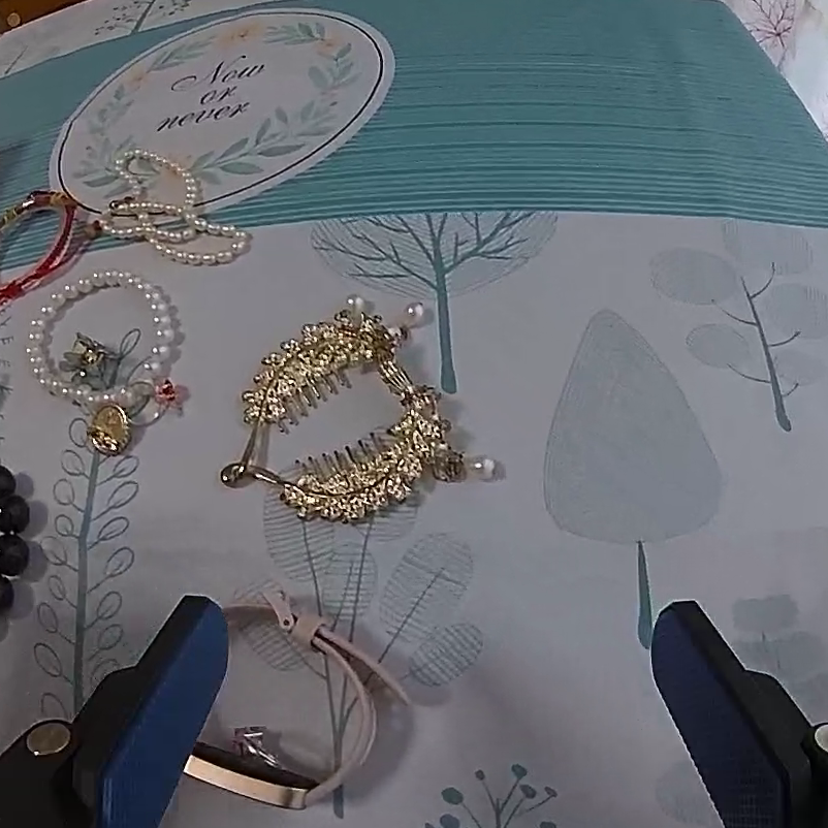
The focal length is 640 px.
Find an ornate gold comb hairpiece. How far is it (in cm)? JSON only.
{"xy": [378, 471], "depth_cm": 20.5}
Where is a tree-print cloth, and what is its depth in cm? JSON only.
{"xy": [555, 150], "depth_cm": 26.8}
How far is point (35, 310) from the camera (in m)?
0.249
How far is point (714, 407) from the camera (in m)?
0.211
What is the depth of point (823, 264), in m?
0.237
